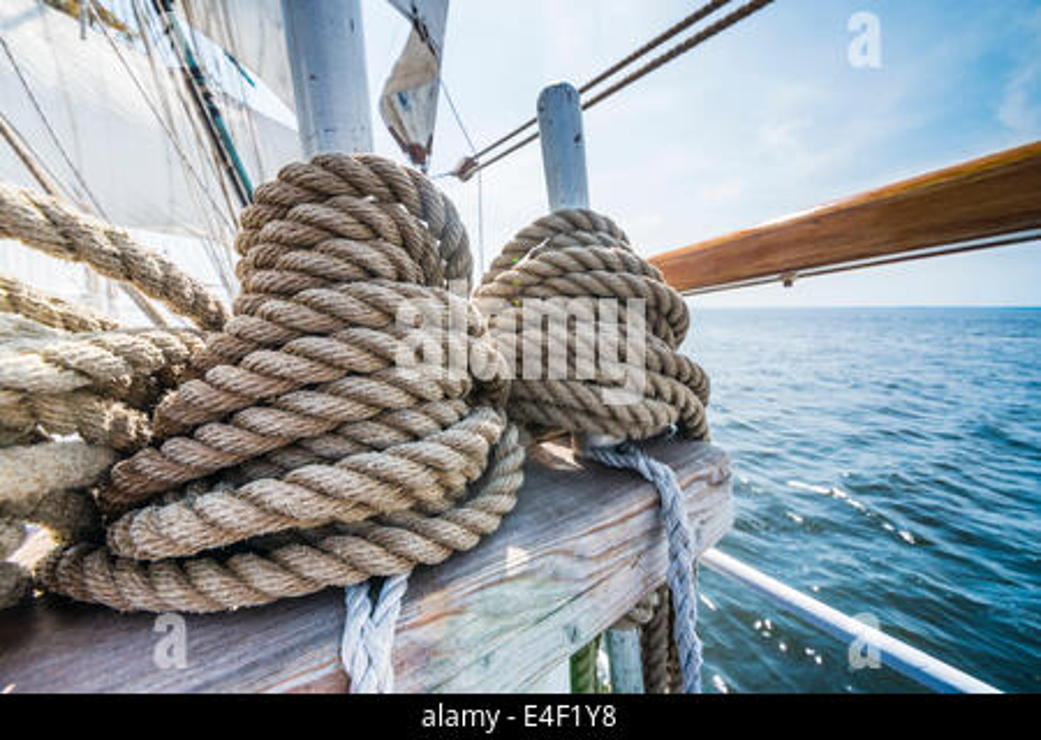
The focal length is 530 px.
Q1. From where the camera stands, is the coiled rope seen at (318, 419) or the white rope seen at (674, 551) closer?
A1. The coiled rope is the nearer one.

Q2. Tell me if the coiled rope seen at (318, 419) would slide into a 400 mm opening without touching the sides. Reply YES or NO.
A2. YES

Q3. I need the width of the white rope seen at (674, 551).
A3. Around 19 mm across.

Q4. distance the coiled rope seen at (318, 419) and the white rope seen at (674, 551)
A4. Roughly 291 mm.

